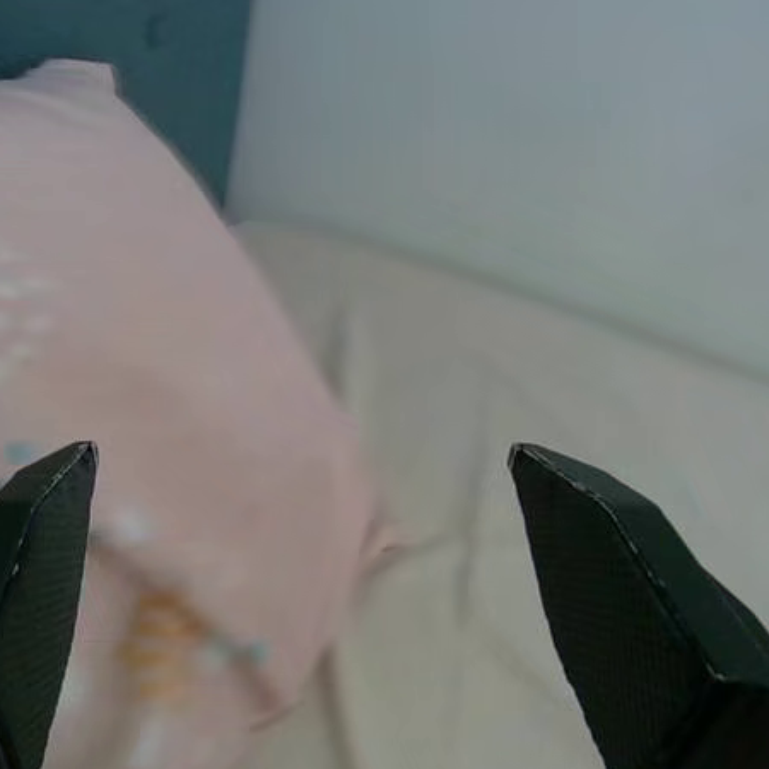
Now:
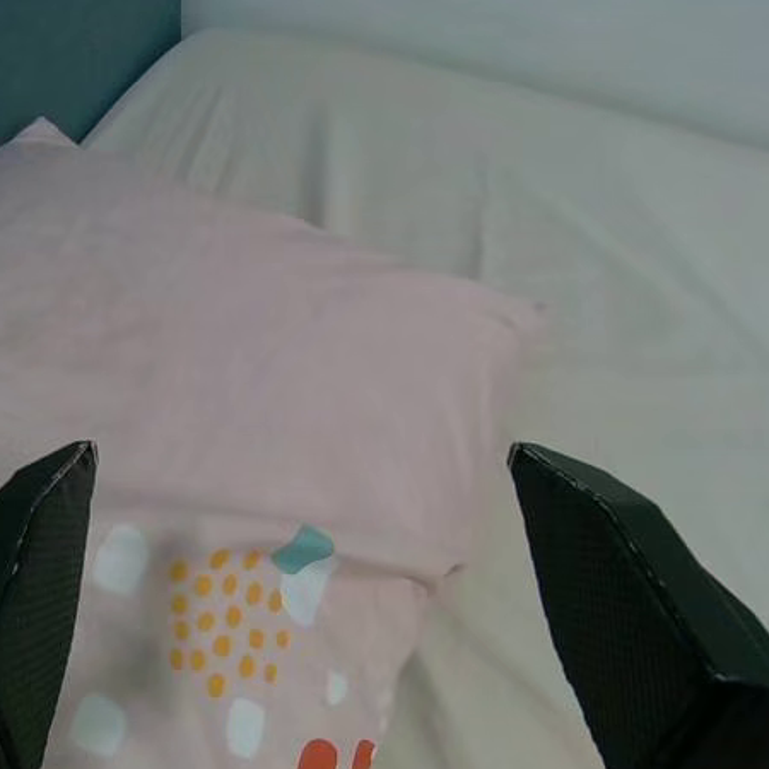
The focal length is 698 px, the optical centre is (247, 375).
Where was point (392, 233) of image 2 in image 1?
[390, 424]
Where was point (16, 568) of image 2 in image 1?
on the gripper
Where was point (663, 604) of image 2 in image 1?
on the gripper
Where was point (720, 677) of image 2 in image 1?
on the gripper
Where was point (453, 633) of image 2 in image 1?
out of view
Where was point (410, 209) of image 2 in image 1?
[410, 402]
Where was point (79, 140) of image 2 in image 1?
hidden
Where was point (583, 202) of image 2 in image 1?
[578, 406]
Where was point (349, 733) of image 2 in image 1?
out of view
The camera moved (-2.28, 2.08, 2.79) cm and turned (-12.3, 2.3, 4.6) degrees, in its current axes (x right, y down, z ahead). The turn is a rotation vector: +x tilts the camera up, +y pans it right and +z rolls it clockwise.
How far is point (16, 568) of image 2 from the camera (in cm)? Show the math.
Match in image 1: it moves with the camera, so can't triangulate
Depth by eye: about 7.8 cm
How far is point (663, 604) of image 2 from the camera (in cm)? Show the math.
Match in image 1: it moves with the camera, so can't triangulate
Depth by eye: about 7.3 cm
